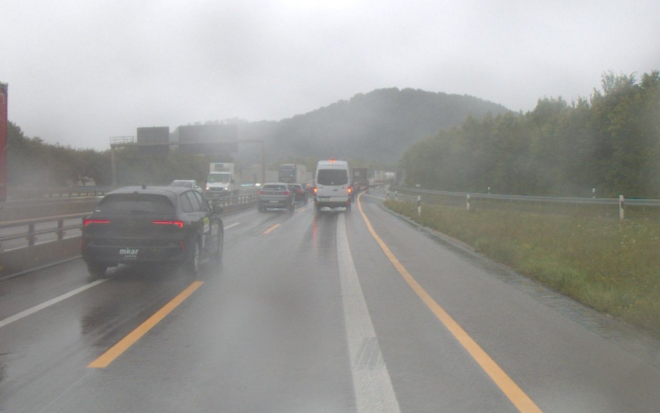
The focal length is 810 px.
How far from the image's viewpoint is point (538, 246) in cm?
1904

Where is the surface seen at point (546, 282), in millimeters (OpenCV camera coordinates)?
(3555, 1194, 13235)

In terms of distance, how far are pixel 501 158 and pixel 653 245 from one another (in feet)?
198

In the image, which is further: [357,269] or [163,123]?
[357,269]

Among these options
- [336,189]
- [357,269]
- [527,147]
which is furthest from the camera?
[527,147]

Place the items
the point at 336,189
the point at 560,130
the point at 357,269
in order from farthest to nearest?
the point at 560,130 > the point at 336,189 > the point at 357,269

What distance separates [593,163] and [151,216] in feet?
155

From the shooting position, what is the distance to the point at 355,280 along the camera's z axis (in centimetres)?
1300

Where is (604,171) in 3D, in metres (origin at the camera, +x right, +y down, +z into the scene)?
(18.64, -2.26, 54.32)

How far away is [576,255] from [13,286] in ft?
35.8

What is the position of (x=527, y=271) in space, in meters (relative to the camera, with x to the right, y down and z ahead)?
(3.58, 1.11, 14.56)

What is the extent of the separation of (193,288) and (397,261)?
5.44m

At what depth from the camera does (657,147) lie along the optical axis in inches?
1823

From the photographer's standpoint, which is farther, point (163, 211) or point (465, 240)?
point (465, 240)

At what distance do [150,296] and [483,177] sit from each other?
216 feet

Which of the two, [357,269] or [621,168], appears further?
[621,168]

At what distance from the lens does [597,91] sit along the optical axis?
63.8m

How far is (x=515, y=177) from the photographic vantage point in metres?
70.0

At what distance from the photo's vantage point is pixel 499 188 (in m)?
74.3

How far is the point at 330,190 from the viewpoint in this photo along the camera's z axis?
137ft

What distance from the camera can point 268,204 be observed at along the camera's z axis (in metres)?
42.3

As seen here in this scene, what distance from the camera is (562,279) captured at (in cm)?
1281

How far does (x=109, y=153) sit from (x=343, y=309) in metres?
4.48
